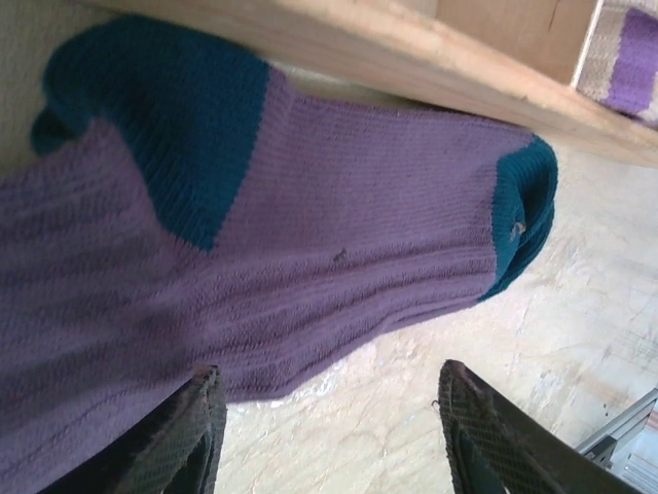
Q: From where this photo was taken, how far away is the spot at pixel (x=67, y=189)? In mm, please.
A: 75 mm
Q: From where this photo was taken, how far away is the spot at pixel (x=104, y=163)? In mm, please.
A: 77 mm
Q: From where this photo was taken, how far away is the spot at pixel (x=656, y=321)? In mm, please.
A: 463 mm
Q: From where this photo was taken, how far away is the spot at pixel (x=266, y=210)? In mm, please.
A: 100 mm
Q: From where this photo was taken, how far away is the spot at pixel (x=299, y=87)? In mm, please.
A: 108 mm
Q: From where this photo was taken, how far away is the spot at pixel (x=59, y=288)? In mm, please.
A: 81 mm
